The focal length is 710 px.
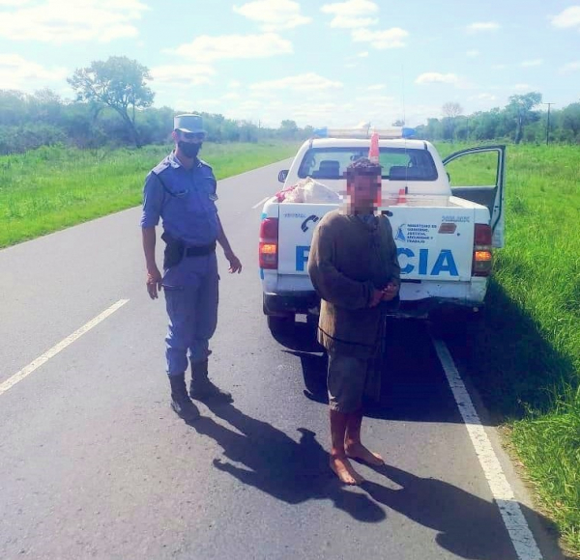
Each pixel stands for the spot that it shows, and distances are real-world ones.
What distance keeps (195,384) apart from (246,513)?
1.71 meters

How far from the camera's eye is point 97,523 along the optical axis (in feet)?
11.3

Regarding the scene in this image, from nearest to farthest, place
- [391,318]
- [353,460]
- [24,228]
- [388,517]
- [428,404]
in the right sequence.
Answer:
[388,517] → [353,460] → [428,404] → [391,318] → [24,228]

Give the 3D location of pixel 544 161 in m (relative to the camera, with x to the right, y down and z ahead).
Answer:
(14.30, -6.65, 39.91)

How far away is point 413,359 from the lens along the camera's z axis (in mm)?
6137

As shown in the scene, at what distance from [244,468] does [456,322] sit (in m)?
2.46

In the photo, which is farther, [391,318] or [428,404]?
[391,318]

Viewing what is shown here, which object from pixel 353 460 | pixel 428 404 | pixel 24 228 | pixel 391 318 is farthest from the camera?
pixel 24 228

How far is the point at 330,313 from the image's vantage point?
3.99 meters

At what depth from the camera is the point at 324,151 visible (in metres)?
7.98

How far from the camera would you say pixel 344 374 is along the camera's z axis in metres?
3.98

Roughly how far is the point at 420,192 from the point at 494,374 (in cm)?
272

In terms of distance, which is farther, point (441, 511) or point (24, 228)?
point (24, 228)

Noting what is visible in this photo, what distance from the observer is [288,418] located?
4.82 m

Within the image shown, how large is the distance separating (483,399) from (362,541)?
221cm

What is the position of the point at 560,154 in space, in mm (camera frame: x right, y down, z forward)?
(19344, -9032, 50906)

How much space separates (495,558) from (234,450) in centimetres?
170

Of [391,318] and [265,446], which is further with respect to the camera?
[391,318]

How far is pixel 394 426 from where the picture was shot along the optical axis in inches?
186

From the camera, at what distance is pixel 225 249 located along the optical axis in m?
5.35

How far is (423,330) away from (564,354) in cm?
160

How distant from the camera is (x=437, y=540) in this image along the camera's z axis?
11.1ft

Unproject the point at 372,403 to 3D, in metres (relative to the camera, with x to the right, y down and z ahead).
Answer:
(0.60, 0.89, 5.15)
